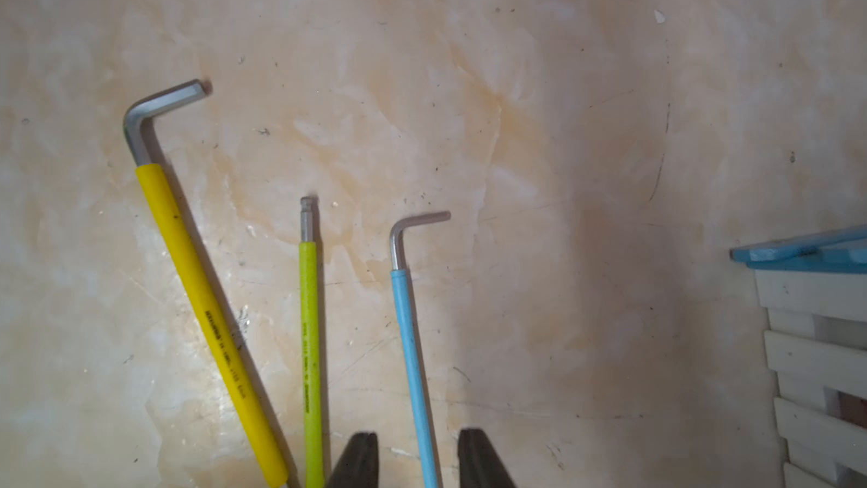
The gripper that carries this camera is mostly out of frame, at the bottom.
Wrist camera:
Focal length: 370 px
How far is the blue key at 411,354 beyond where the jaws currently end, along the gripper axis? I need it in mm. Number only. 67
Checking alignment with the lime key at 312,354: does the arm go left or right? left
How far forward, along the gripper's axis, is the lime key at 312,354 from the tips of the jaws? I need it in mm. Number only. 63
